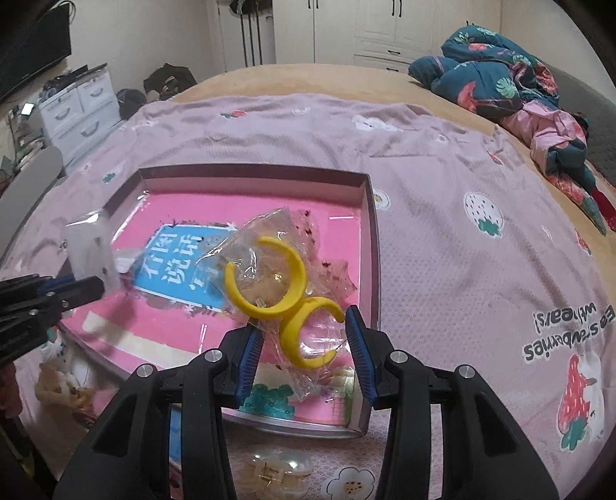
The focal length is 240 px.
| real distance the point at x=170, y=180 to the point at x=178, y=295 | 0.167 m. |
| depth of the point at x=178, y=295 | 0.180 m. |
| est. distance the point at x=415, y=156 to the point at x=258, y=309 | 0.332 m. |
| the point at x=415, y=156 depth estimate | 0.308 m. |
